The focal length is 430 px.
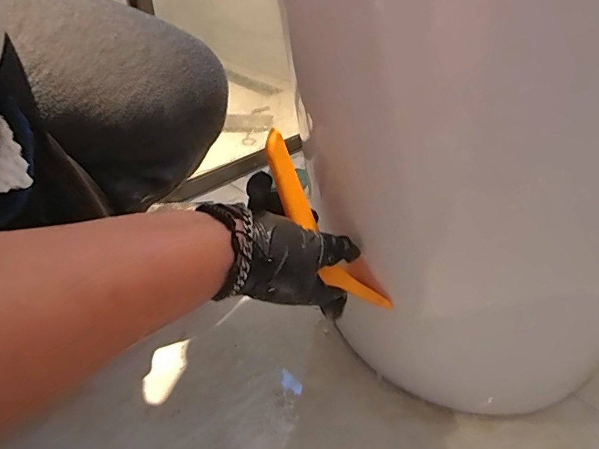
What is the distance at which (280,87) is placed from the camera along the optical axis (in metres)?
1.35

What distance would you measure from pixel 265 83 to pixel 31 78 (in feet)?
3.55

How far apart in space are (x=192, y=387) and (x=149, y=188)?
21.9 centimetres

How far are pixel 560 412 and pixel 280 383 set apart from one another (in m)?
0.29

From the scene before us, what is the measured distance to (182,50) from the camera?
407mm

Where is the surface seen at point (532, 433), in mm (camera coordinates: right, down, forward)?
(226, 203, 404)

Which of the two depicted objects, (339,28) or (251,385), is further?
(251,385)

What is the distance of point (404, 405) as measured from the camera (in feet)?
1.41

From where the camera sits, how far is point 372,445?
0.40m

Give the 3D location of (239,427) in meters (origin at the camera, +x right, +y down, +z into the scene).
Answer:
(-0.060, 0.203, 0.429)

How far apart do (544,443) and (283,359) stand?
0.27m

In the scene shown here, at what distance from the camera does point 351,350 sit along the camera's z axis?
0.48m

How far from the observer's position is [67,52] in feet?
1.15

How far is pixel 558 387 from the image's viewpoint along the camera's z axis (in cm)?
43.4

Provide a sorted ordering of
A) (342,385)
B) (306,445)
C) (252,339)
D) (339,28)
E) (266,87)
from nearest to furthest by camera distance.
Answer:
(339,28) → (306,445) → (342,385) → (252,339) → (266,87)

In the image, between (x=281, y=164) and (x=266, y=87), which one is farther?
(x=266, y=87)

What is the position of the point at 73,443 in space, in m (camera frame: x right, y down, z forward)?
(-0.211, 0.205, 0.407)

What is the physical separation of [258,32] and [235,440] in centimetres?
122.6

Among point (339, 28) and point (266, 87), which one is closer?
point (339, 28)

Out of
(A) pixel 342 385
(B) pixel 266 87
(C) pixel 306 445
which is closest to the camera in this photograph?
(C) pixel 306 445

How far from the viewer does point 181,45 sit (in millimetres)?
409

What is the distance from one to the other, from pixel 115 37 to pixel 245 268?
0.26 meters

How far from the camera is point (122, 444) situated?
0.41 m
